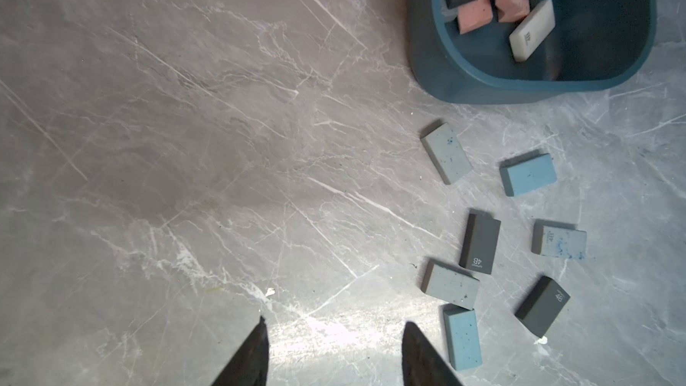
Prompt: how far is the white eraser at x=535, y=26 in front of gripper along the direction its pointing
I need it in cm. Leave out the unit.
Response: 19.1

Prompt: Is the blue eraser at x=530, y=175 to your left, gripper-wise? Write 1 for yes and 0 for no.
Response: 0

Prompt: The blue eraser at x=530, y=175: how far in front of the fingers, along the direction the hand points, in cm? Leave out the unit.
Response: 14.5

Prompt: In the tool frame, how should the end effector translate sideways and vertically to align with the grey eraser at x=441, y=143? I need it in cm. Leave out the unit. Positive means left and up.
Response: [-8.7, 2.4]

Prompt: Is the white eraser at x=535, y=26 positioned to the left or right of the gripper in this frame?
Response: right

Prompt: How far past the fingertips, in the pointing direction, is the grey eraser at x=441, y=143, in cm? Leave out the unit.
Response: 14.7

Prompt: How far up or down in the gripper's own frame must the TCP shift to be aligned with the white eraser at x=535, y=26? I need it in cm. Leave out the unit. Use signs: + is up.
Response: 10.6

